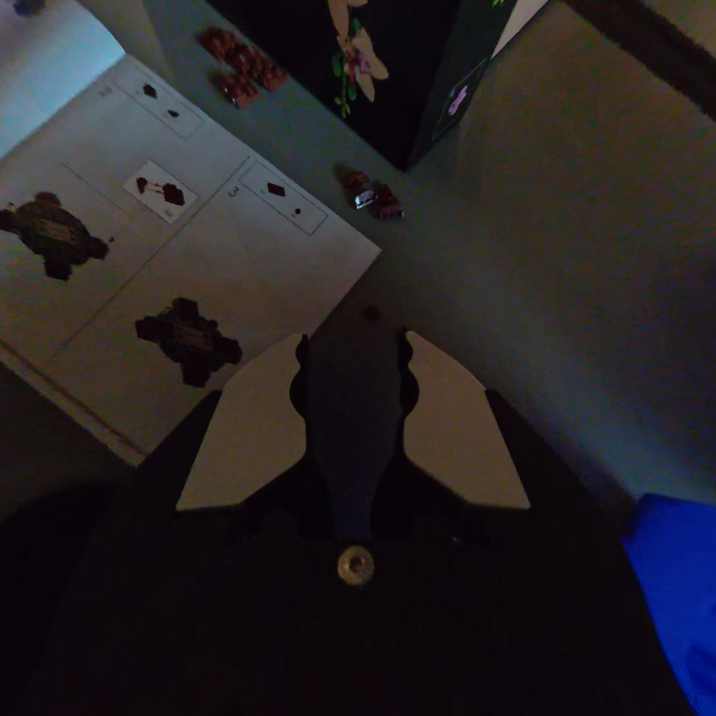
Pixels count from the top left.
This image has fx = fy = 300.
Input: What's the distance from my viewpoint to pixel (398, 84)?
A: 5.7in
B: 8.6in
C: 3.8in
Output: A: 5.7in
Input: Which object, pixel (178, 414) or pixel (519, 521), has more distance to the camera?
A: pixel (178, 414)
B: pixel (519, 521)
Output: A: pixel (178, 414)
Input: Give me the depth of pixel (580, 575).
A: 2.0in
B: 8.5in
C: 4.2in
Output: A: 2.0in
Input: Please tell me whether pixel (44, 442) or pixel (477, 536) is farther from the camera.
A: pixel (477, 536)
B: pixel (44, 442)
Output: B: pixel (44, 442)
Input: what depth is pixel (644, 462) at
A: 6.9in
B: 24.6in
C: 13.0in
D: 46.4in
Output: A: 6.9in
